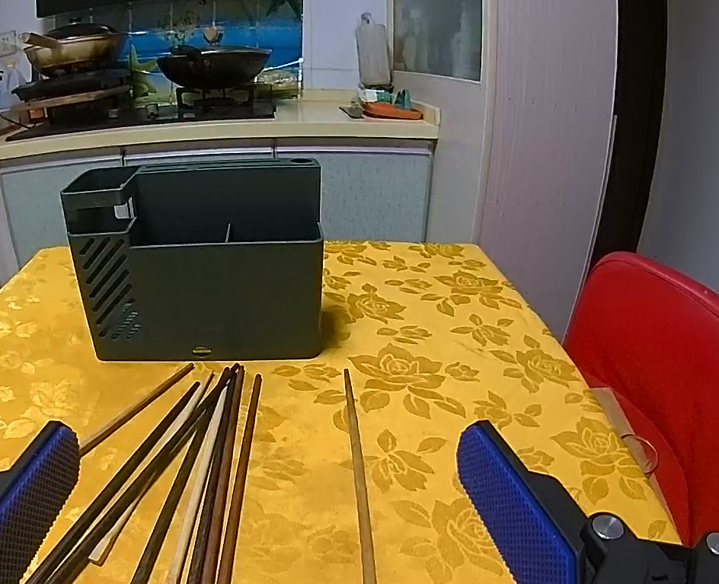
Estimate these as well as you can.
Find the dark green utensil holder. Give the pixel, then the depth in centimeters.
(202, 284), 36 centimetres

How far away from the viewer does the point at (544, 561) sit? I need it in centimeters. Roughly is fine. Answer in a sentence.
The depth of the point at (544, 561) is 7 centimetres.

